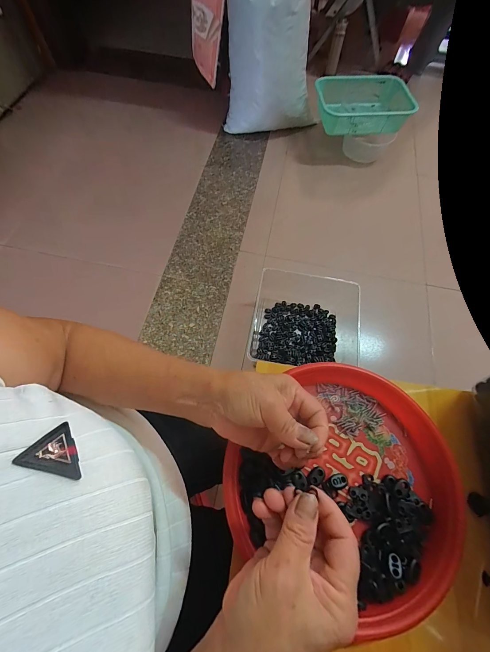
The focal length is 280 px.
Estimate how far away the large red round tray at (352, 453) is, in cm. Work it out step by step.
Edge pixels: (227, 444), (441, 600)
Real size ≈ 28.2 cm
Size in pixels = √((441 − 227)² + (600 − 444)²) = 265 px
Distance from the camera = focal length × real size ÷ size in pixels = 280 × 28.2 ÷ 265 = 29.8 cm
